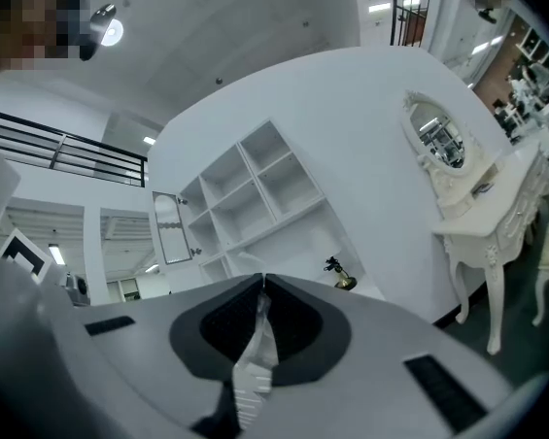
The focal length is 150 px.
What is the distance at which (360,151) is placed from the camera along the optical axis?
2.905ft

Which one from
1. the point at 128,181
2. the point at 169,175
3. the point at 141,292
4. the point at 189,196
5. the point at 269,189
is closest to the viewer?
the point at 269,189

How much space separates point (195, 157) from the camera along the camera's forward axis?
149.8cm

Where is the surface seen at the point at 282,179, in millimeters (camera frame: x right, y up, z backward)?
(61, 305, -1085)

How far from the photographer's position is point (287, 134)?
1.079 metres

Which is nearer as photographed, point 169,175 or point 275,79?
point 275,79

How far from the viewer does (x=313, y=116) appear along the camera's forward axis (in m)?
1.005

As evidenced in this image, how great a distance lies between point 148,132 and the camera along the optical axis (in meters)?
3.016

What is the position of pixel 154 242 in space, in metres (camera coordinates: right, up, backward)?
(-0.786, -0.168, -0.799)

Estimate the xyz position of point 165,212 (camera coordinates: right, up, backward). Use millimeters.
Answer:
(-843, 43, -969)

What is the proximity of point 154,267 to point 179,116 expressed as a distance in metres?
5.976

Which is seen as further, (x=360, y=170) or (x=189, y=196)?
(x=189, y=196)

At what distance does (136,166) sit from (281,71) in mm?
3132

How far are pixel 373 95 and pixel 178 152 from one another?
2334 millimetres

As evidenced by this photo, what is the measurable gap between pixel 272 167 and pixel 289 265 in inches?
27.18

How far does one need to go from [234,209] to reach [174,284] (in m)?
1.398

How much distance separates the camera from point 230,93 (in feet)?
4.593

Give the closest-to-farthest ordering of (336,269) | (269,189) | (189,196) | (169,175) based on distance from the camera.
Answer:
(336,269)
(269,189)
(189,196)
(169,175)

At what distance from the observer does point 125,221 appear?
1.877 m

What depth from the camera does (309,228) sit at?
101.5 cm

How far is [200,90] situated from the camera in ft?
10.609

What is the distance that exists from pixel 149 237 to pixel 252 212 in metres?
3.250
